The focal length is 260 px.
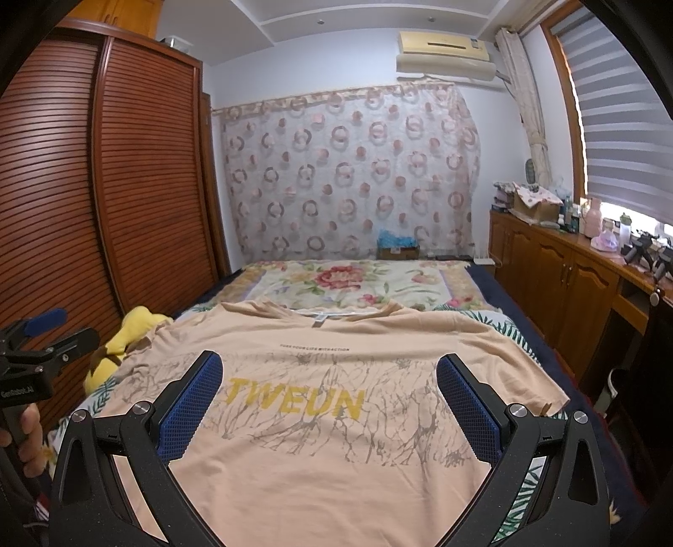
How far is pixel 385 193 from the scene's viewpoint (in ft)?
6.716

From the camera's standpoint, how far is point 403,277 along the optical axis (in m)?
1.314

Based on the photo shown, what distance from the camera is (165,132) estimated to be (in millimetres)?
929

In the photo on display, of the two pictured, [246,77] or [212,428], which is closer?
[212,428]

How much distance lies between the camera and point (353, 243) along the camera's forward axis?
7.337 feet

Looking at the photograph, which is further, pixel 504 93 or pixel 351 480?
pixel 504 93

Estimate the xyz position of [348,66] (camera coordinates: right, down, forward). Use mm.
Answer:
(158, -1822, 1670)

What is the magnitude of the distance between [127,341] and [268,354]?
0.493 meters

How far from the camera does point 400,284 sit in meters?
1.244

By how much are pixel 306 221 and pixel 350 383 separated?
2039 millimetres

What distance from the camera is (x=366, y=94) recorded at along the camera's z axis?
1744 mm

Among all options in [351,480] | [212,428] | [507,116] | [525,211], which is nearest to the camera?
[351,480]

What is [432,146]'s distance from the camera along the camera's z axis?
1813 mm

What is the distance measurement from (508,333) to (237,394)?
1.372 ft

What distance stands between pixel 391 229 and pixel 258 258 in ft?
4.149

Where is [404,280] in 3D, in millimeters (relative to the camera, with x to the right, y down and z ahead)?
(375, 6, 1274)

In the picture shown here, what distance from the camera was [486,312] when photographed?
41.4cm
